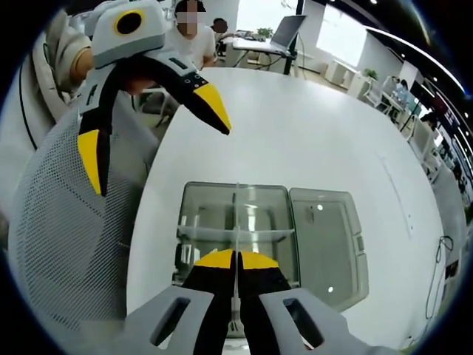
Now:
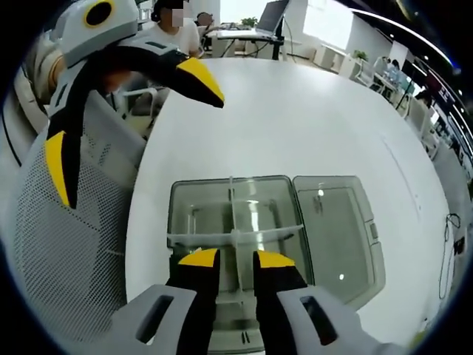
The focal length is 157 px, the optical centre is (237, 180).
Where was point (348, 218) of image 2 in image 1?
[337, 229]
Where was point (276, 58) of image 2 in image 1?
[288, 73]
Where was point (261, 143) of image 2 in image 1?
[265, 155]
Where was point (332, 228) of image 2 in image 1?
[321, 237]
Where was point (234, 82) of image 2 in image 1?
[245, 94]
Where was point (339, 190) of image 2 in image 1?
[331, 204]
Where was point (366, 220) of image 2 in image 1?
[354, 233]
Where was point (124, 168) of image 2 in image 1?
[136, 164]
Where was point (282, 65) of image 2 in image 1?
[293, 80]
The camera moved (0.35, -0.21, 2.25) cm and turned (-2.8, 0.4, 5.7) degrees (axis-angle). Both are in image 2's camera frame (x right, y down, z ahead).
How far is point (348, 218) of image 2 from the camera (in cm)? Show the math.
Same point in image 1: (337, 229)
Lens distortion: too large to triangulate
Depth ≈ 14.5 cm
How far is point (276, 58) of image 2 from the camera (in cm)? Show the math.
Same point in image 1: (288, 73)
Lens distortion: too large to triangulate
Depth ≈ 66.7 cm
